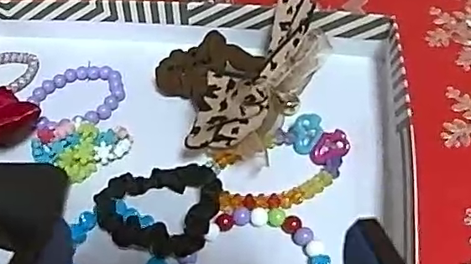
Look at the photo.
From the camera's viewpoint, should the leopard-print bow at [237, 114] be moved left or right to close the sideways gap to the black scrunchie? left
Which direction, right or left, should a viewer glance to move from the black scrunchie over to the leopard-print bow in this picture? right
